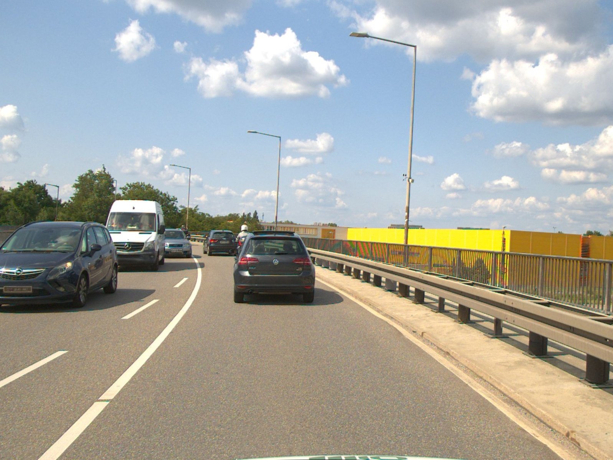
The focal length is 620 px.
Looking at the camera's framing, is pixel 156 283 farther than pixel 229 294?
Yes

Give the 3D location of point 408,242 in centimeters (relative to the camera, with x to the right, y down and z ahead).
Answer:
(399, 45, 2414)

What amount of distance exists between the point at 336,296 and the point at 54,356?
782 cm

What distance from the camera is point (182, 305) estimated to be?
1261 centimetres

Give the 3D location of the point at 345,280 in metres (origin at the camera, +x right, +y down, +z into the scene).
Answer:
(1.14, 1.41, 18.04)

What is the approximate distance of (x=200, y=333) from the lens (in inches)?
362

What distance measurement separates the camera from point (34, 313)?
37.1 ft

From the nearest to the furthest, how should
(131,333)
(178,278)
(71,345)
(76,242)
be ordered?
(71,345), (131,333), (76,242), (178,278)

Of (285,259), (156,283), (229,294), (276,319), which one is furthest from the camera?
(156,283)

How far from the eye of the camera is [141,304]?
12.7 metres

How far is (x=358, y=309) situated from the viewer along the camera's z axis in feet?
39.5

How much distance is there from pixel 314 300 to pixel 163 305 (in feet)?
9.97

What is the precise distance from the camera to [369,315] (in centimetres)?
1106

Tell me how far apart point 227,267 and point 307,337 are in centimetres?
1614

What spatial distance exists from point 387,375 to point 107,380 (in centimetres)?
287

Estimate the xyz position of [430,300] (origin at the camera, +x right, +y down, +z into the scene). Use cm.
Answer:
(253, 138, 1256)

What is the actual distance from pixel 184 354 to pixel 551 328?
13.9ft

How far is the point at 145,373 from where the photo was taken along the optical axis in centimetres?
660

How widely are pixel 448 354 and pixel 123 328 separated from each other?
5.04 m

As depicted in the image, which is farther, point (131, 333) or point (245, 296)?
point (245, 296)

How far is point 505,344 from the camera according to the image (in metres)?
7.71

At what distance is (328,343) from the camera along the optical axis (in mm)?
8410

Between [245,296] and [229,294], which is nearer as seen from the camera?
[245,296]
